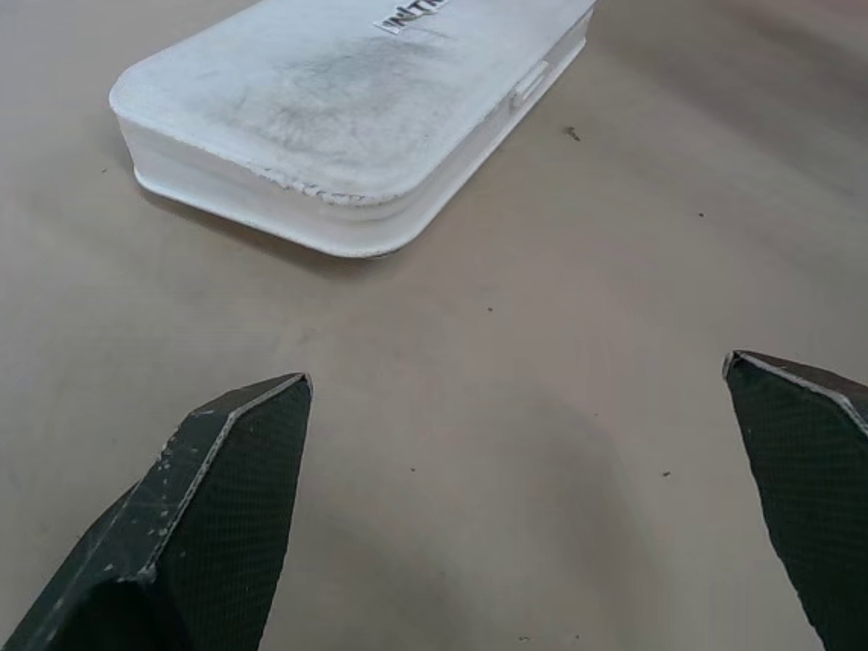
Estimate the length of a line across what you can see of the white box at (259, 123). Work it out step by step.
Physical size ≈ 11.7 cm
Endpoints: (119, 123), (519, 123)
Size in pixels = 519 − 119 = 400 px
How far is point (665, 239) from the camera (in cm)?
18.5
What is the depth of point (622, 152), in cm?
21.2
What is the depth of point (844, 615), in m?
0.067
